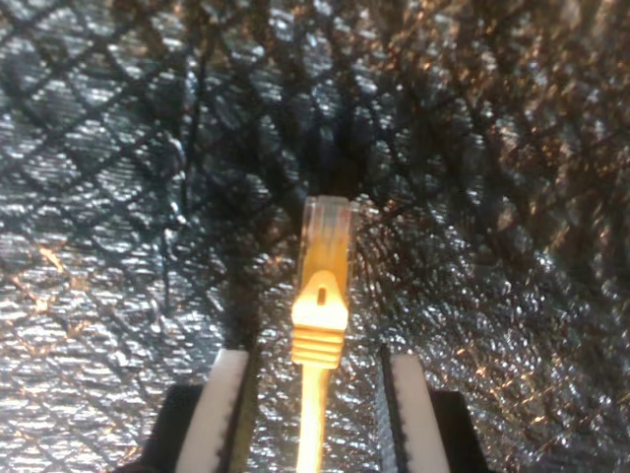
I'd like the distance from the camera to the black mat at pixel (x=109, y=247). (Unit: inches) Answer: It's about 4.9 inches away.
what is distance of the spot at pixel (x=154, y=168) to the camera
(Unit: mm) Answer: Roughly 117 millimeters from the viewpoint.
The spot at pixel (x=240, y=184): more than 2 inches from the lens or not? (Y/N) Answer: Y.
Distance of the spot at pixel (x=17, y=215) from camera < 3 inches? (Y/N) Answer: N.
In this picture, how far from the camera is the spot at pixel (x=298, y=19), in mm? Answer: I'd say 109 millimeters.
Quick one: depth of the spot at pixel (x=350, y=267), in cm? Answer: Around 13.8 centimeters.
